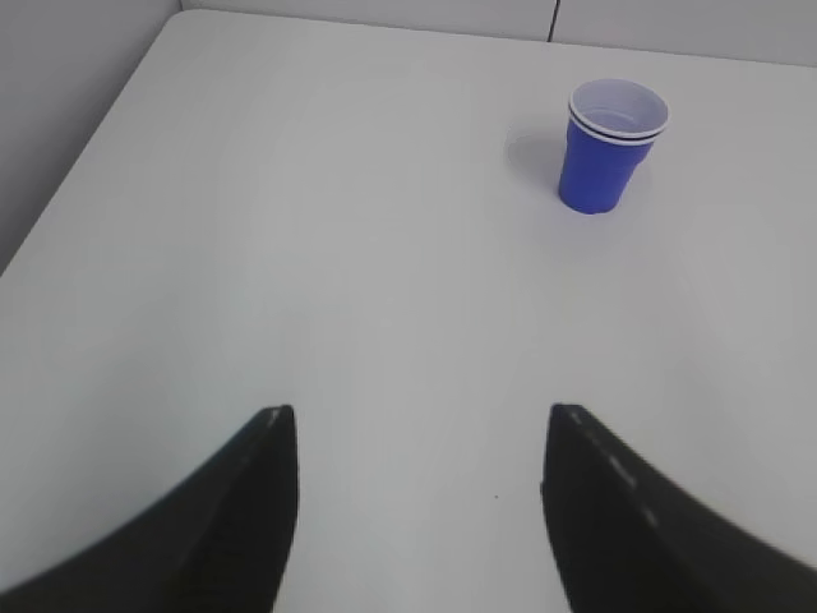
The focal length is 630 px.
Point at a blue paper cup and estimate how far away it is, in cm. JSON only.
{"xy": [605, 143], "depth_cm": 45.6}
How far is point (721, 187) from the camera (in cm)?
54.6
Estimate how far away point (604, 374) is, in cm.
41.5
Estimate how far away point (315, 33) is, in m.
0.67
